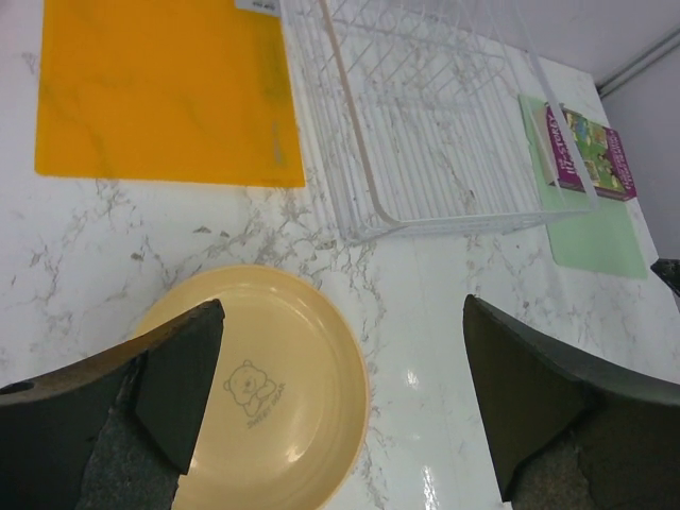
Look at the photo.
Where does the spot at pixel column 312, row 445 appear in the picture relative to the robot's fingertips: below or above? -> Below.
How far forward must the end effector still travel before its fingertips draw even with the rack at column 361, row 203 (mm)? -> 275 mm.
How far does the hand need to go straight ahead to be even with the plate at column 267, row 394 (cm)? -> 5.7 cm.
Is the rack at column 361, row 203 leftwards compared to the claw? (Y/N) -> N.
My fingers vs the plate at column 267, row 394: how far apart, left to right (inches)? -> Left: 2.6 in.
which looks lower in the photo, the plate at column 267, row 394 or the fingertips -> The plate at column 267, row 394.
